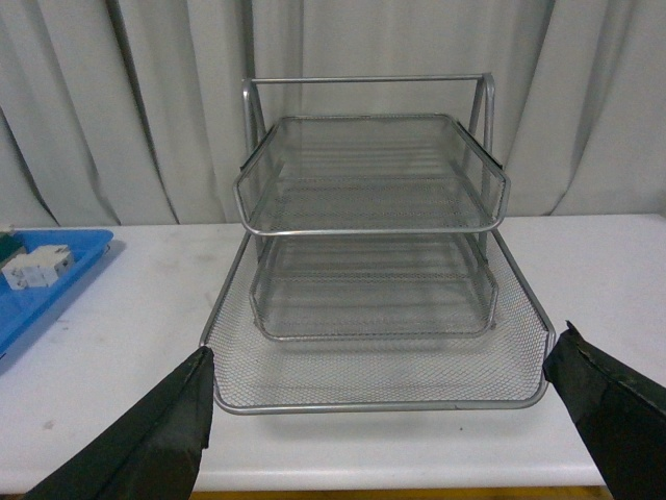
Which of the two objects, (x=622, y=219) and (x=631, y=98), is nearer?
(x=631, y=98)

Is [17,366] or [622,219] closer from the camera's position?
[17,366]

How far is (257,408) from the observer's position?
0.293 meters

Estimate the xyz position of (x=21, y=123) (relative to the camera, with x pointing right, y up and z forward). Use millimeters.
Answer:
(-484, 204, 637)

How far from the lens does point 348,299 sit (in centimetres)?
55.5

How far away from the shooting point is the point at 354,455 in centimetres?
35.9

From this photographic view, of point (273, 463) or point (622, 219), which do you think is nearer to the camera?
point (273, 463)

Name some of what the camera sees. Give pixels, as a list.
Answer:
- rack (375, 271)

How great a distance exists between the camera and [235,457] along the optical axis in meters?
0.361

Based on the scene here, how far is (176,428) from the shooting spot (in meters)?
0.079

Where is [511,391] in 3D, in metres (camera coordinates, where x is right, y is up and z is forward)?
(0.129, -0.098, 0.298)

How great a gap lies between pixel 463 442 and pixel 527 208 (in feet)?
1.584

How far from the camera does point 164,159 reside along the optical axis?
0.661 meters

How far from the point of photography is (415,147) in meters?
0.648

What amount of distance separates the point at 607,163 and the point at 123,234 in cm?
83.5

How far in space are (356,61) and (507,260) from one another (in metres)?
0.365

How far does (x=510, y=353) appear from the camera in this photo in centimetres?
32.7

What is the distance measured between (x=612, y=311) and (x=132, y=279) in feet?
2.167
